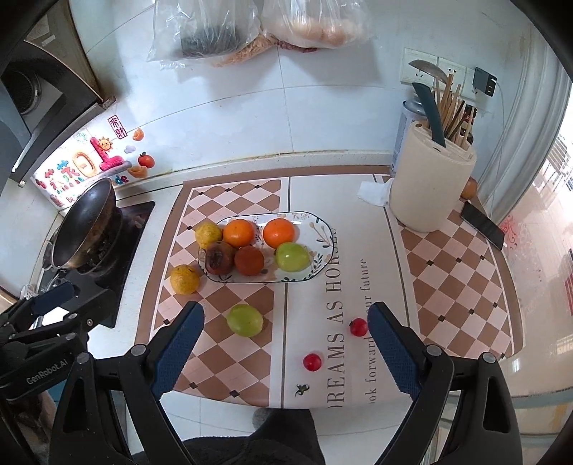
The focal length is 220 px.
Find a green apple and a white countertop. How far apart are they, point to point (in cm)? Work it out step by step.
Green apple: pixel (245, 320), depth ≈ 34.3 cm
White countertop: pixel (161, 201), depth ≈ 60.4 cm
Gap in the image plane ≈ 41.0 cm
Depth gap = 60.4 - 34.3 = 26.1 cm
Distance = √(gap in the image plane² + depth gap²) = √(41.0² + 26.1²) = 48.6 cm
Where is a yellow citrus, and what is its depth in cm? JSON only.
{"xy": [184, 279], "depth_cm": 38.9}
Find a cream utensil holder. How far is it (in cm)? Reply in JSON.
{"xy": [429, 193], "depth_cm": 34.6}
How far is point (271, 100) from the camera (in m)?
0.43
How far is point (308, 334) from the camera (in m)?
0.36
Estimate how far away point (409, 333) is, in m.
0.08
